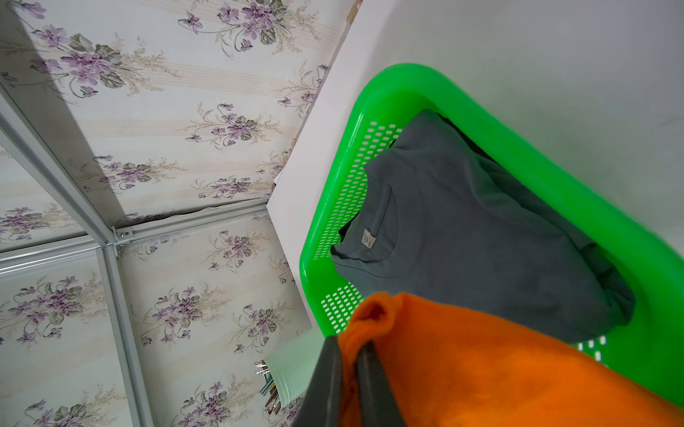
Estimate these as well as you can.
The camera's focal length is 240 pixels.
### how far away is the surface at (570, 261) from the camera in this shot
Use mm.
Around 158 mm.

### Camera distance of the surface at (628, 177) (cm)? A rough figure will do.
Around 17 cm.

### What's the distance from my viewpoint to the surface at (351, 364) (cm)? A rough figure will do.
Around 8 cm.

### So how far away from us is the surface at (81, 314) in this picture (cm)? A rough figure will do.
Somewhere near 51 cm.

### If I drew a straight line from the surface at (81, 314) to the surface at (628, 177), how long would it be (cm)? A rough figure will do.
About 87 cm.

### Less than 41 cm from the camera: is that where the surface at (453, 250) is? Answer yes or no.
yes

